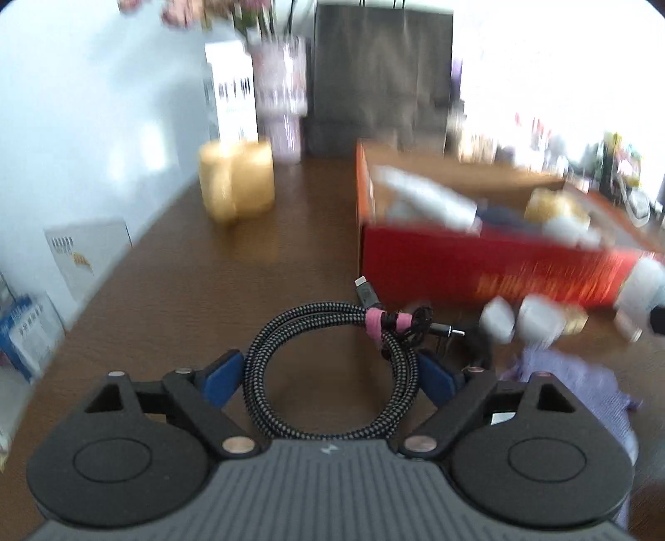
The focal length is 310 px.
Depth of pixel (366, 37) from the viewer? Pixel (366, 37) sits about 0.432 metres away.
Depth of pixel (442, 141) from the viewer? Pixel (442, 141) sits about 0.532 metres away.
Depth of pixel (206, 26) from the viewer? Pixel (206, 26) sits about 0.356 metres away.
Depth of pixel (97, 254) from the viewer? Pixel (97, 254) sits about 0.799 metres away.
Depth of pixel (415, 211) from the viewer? Pixel (415, 211) sits about 0.240 metres away.
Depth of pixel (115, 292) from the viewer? Pixel (115, 292) sits about 0.246 metres away.
